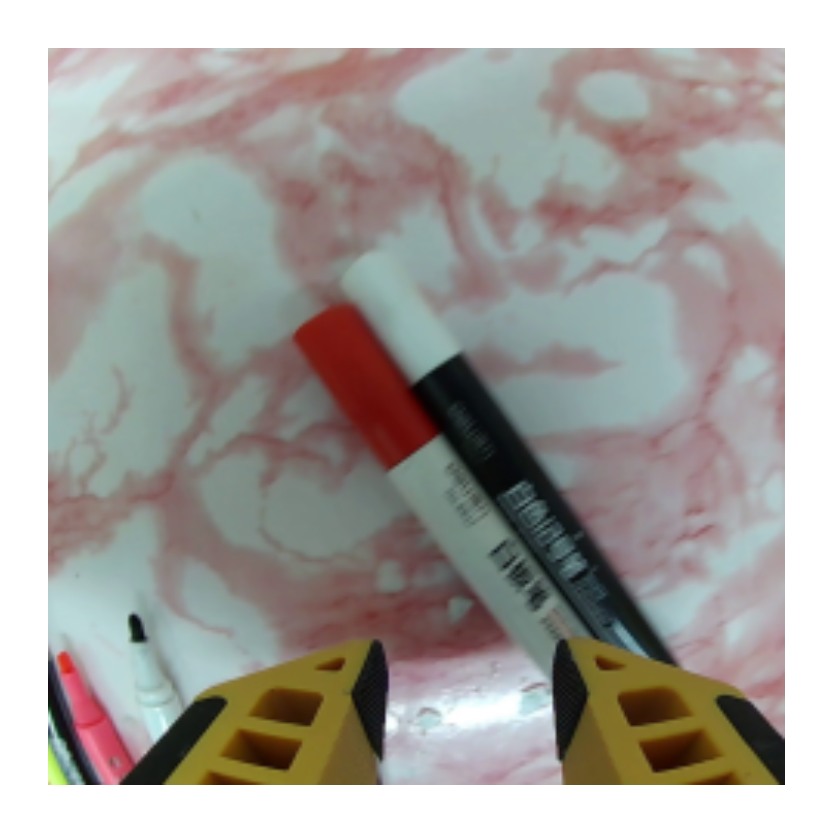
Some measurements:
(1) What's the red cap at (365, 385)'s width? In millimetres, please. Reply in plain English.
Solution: The red cap at (365, 385) has a width of 16 mm.
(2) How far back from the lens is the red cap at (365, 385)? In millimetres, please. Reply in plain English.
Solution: The z-distance from the camera to the red cap at (365, 385) is 108 mm.
